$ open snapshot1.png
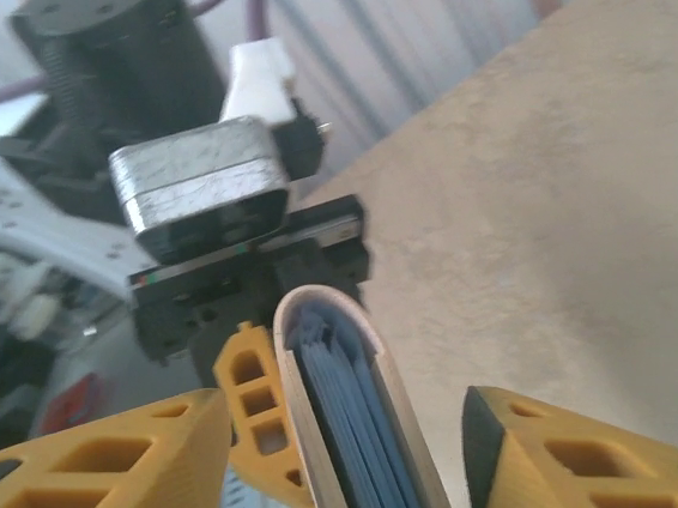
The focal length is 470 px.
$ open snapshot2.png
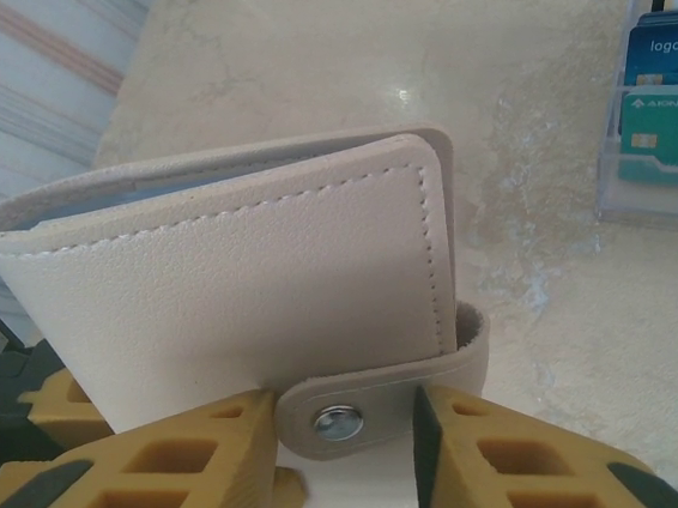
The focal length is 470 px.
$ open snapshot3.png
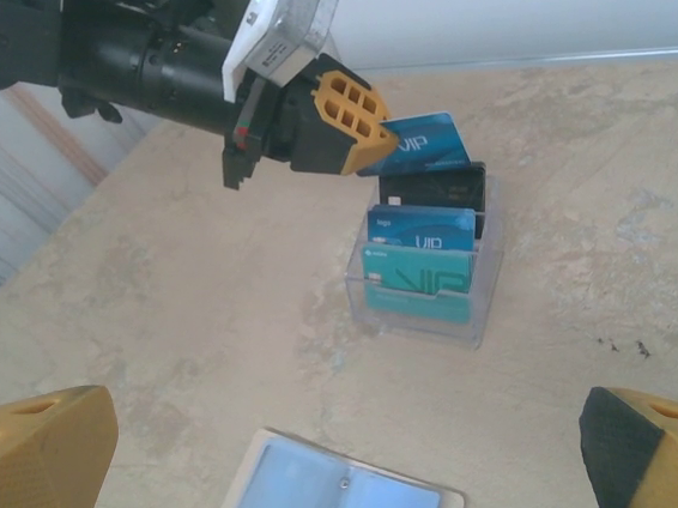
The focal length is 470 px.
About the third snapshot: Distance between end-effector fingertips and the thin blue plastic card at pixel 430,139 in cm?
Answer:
23.0 cm.
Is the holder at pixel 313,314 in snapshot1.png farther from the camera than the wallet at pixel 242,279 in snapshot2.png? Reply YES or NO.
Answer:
YES.
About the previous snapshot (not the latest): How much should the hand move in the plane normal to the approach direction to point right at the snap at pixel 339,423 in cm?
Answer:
0.2 cm left; 0.0 cm down.
